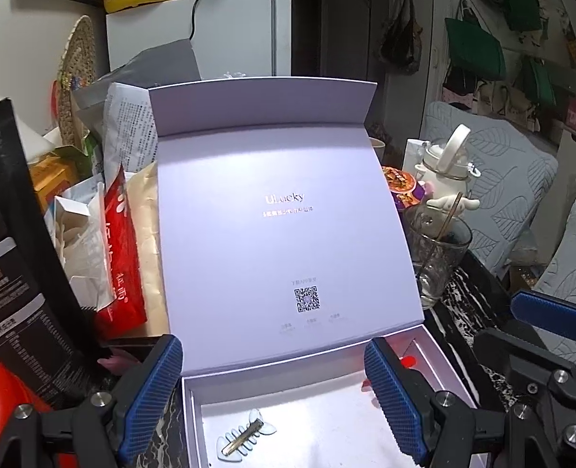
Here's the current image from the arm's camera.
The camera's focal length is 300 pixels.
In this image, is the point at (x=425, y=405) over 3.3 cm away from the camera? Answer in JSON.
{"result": true}
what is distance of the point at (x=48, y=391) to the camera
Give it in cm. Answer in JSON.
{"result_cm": 15.3}
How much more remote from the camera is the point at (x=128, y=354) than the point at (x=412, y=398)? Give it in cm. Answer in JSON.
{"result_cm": 14.8}
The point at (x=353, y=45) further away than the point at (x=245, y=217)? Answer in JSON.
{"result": true}
